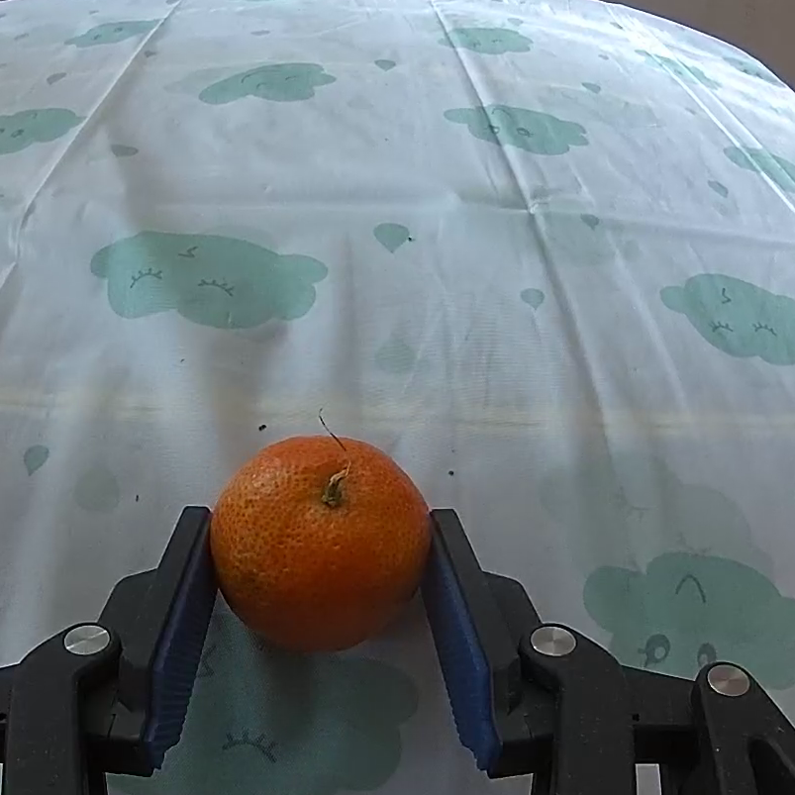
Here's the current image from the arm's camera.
Operator: Looking at the picture, what's the actual width of the orange mandarin?
Robot: about 3.9 centimetres
Operator: I'd like the distance from the camera to the orange mandarin.
Robot: about 9.6 centimetres
